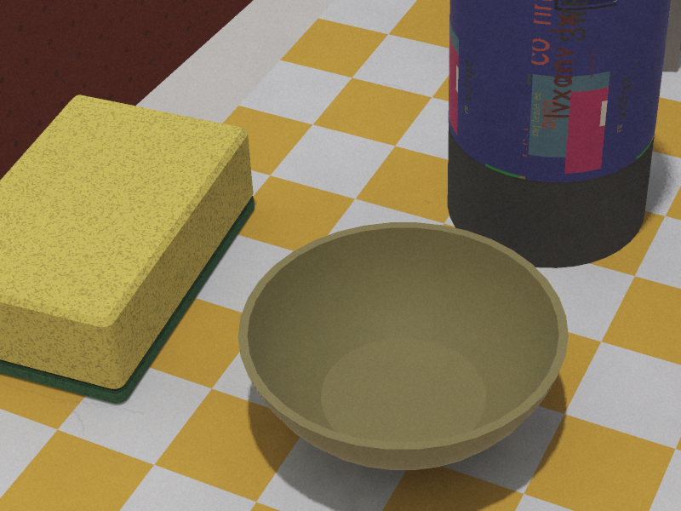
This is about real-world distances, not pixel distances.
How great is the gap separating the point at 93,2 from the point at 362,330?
0.65 metres

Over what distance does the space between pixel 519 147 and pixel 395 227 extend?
5.2 centimetres

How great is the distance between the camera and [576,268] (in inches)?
22.02

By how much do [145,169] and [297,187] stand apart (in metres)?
0.07

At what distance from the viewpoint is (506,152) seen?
0.53 metres

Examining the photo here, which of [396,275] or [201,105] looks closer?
[396,275]

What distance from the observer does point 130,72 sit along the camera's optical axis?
1.19 metres

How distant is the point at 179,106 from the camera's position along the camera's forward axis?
64.9cm

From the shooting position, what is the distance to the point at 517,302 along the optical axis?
0.51 meters

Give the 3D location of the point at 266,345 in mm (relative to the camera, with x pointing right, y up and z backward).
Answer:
(-25, -30, -501)

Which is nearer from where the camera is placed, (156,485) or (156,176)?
(156,485)

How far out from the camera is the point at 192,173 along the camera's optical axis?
1.798ft

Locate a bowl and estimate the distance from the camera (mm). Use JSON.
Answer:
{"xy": [403, 343], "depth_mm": 527}

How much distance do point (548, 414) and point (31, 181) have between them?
0.20m

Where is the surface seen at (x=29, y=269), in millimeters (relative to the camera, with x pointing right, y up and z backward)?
(-105, -5, -511)

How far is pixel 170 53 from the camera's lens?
123.2cm

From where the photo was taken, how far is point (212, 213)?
21.72 inches

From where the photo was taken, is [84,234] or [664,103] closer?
[84,234]
